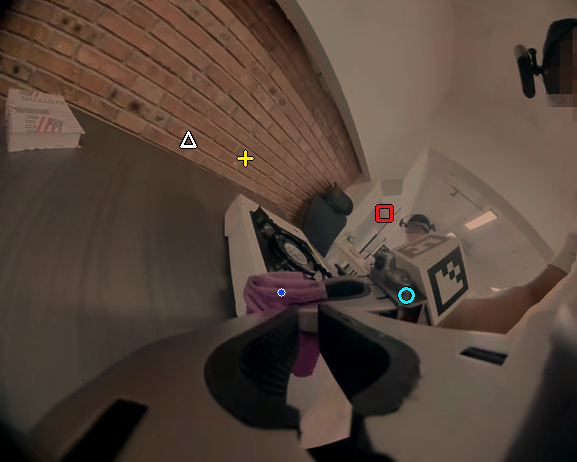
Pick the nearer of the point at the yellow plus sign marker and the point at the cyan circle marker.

the point at the cyan circle marker

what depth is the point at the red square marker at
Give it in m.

2.230 m

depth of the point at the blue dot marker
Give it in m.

0.149 m

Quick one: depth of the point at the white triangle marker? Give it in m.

0.536 m

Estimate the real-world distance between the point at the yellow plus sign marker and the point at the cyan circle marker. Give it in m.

0.802 m

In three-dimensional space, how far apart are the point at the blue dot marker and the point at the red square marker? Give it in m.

2.560 m

